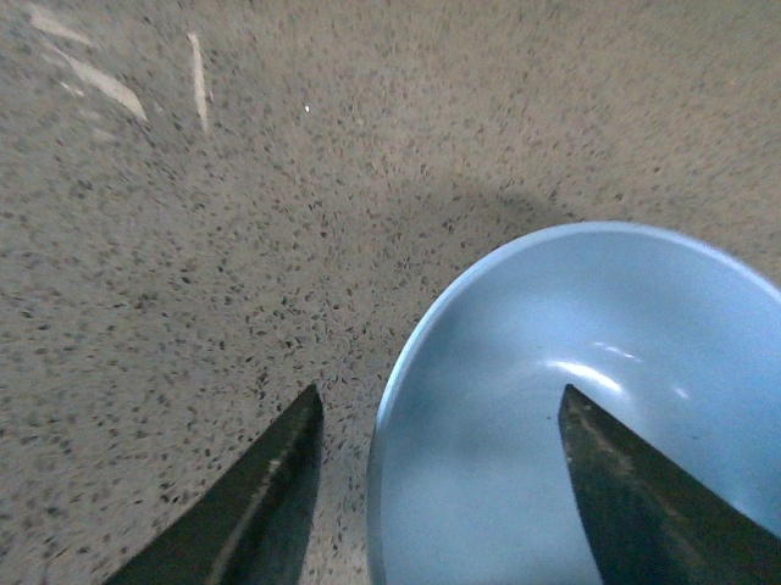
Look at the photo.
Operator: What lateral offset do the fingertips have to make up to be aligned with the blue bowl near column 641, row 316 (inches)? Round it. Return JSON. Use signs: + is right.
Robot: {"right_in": 3}
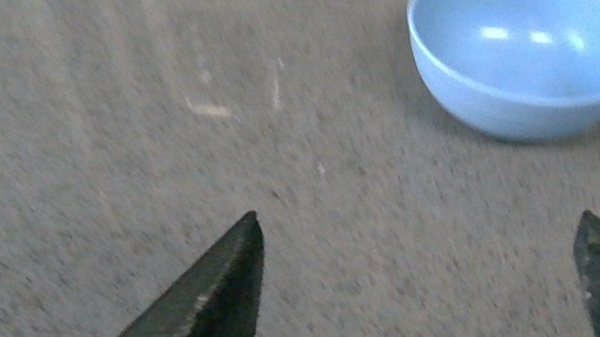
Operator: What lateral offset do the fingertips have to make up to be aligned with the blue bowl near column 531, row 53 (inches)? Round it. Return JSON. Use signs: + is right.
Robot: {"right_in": 4}
